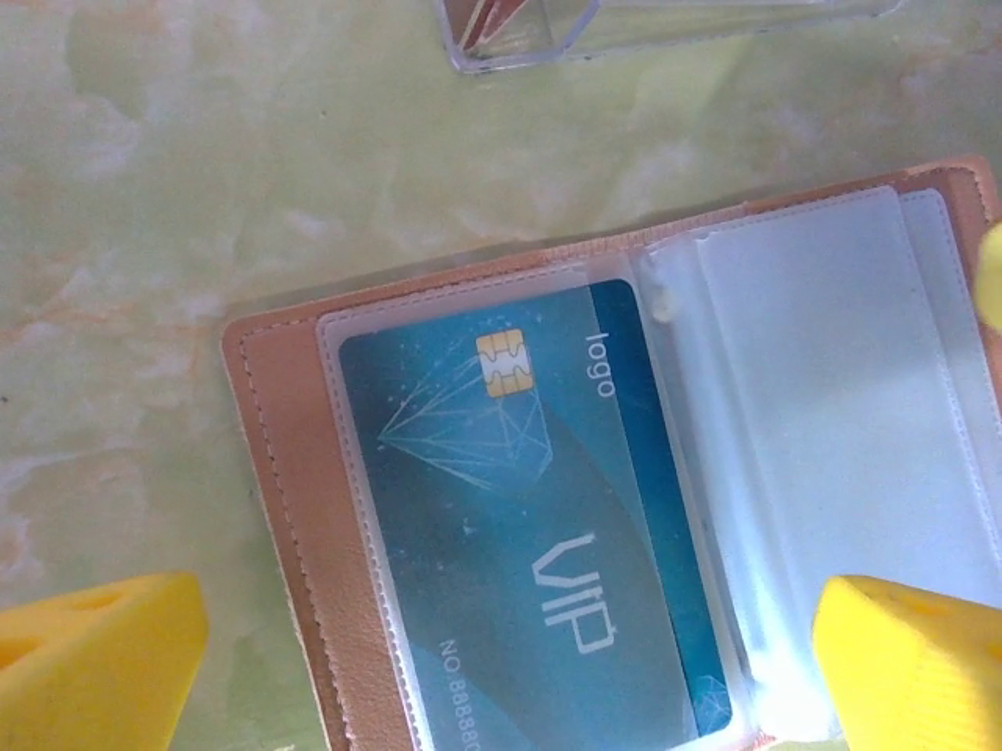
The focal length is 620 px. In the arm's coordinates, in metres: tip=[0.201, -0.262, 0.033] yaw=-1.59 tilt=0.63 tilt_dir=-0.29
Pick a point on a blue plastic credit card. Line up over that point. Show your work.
Blue plastic credit card: at (533, 532)
Spot straight below the gripper: (494, 551)
Offset right in the image ~ 0.007 m
Offset up in the image ~ 0.003 m
Image right, in the arm's axes = (cos(yaw), sin(yaw)) = (cos(-1.59), sin(-1.59)) = (-0.019, -1.000)
Image up, in the arm's axes = (-sin(yaw), cos(yaw)) = (1.000, -0.019)
Move = offset right * image right + offset up * image up = 0.007 * (-0.019, -1.000) + 0.003 * (1.000, -0.019) = (0.003, -0.007) m
New position = tip + move = (0.201, -0.262) + (0.003, -0.007) = (0.204, -0.269) m
Length of the move = sqrt(0.003**2 + (-0.007)**2) = 0.008 m
Lined up before the move (within 0.02 m)? 0.008 < 0.02, so yes
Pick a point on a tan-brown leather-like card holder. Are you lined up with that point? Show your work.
Tan-brown leather-like card holder: at (299, 471)
Spot straight below the gripper: (494, 551)
Offset right in the image ~ -0.034 m
Offset up in the image ~ 0.013 m
Image right, in the arm's axes = (cos(yaw), sin(yaw)) = (cos(-1.59), sin(-1.59)) = (-0.019, -1.000)
Image up, in the arm's axes = (-sin(yaw), cos(yaw)) = (1.000, -0.019)
Move = offset right * image right + offset up * image up = -0.034 * (-0.019, -1.000) + 0.013 * (1.000, -0.019) = (0.014, 0.034) m
New position = tip + move = (0.201, -0.262) + (0.014, 0.034) = (0.215, -0.228) m
Length of the move = sqrt(0.014**2 + 0.034**2) = 0.037 m
Lined up (within 0.02 m)? 0.037 >= 0.02, so no
